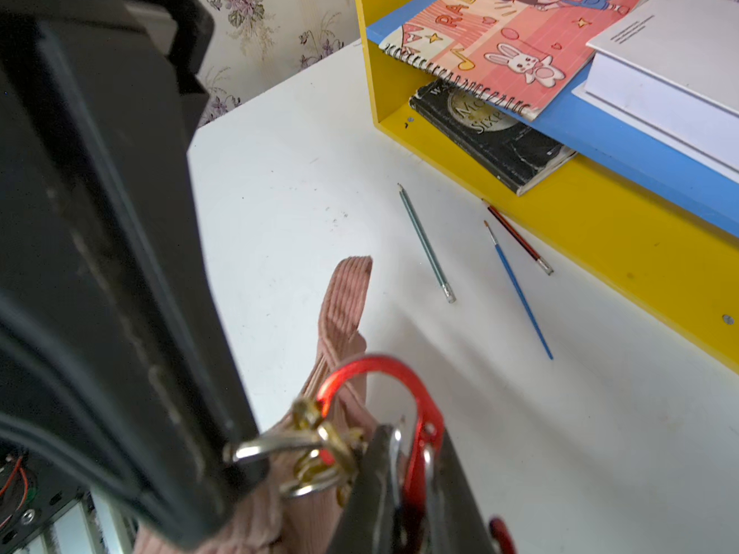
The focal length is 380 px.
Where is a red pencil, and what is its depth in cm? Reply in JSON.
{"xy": [494, 211], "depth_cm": 45.6}
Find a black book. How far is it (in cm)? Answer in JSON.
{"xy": [505, 143], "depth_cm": 48.1}
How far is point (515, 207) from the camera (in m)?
0.451
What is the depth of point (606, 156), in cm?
31.2
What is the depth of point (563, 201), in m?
0.449
